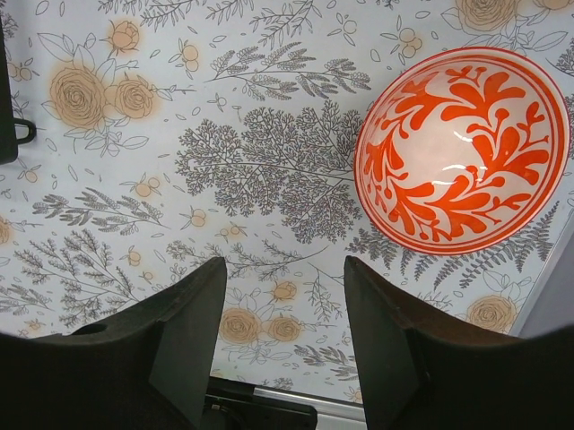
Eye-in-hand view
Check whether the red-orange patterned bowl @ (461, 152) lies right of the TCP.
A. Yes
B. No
A
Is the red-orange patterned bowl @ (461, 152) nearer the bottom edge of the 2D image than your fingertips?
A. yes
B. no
B
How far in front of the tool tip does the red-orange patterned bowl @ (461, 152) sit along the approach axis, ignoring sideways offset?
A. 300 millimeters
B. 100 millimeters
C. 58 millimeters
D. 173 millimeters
B
